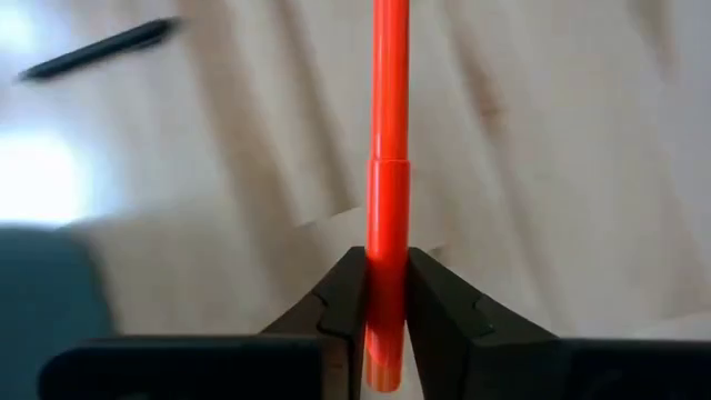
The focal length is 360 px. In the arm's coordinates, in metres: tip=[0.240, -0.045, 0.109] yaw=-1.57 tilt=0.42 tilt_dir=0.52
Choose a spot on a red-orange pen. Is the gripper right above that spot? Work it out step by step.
Red-orange pen: pixel (389, 165)
Where the gripper would land: (391, 265)
Offset right in the image ≈ 0.002 m
Offset up in the image ≈ 0.029 m
Image right, in the arm's axes = (cos(yaw), sin(yaw)) = (cos(-1.57), sin(-1.57)) = (0.001, -1.000)
Image up, in the arm's axes = (-sin(yaw), cos(yaw)) = (1.000, 0.001)
Move = offset right × image right + offset up × image up = 0.002 × (0.001, -1.000) + 0.029 × (1.000, 0.001) = (0.029, -0.002) m
Goal = tip + move = (0.240, -0.045) + (0.029, -0.002) = (0.269, -0.047) m
Length of the move = √(0.029² + (-0.002)²) = 0.029 m
Lined up (within 0.02 m)? 0.029 ≥ 0.02, so no
